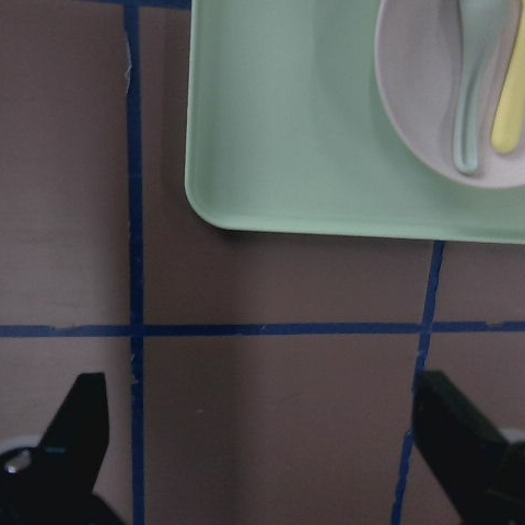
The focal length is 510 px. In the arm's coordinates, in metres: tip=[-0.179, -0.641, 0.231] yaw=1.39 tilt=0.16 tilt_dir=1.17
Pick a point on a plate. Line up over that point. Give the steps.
Plate: pixel (418, 33)
Spot straight below the gripper: (196, 240)
Offset right in the image ≈ 0.157 m
Offset up in the image ≈ 0.143 m
Image right, in the arm's axes = (cos(yaw), sin(yaw)) = (cos(1.39), sin(1.39)) = (0.180, 0.984)
Image up, in the arm's axes = (-sin(yaw), cos(yaw)) = (-0.984, 0.180)
Move = offset right × image right + offset up × image up = 0.157 × (0.180, 0.984) + 0.143 × (-0.984, 0.180) = (-0.112, 0.180) m
Target = tip + move = (-0.179, -0.641) + (-0.112, 0.180) = (-0.291, -0.461) m
Length of the move = √((-0.112)² + 0.180²) = 0.212 m
Lined up before moving (within 0.02 m)? 0.212 ≥ 0.02, so no
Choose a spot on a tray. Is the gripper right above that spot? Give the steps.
Tray: pixel (294, 148)
Spot straight below the gripper: (196, 240)
Offset right in the image ≈ 0.072 m
Offset up in the image ≈ 0.065 m
Image right, in the arm's axes = (cos(yaw), sin(yaw)) = (cos(1.39), sin(1.39)) = (0.180, 0.984)
Image up, in the arm's axes = (-sin(yaw), cos(yaw)) = (-0.984, 0.180)
Move = offset right × image right + offset up × image up = 0.072 × (0.180, 0.984) + 0.065 × (-0.984, 0.180) = (-0.051, 0.083) m
Target = tip + move = (-0.179, -0.641) + (-0.051, 0.083) = (-0.230, -0.558) m
Length of the move = √((-0.051)² + 0.083²) = 0.097 m
Lined up (within 0.02 m)? 0.097 ≥ 0.02, so no
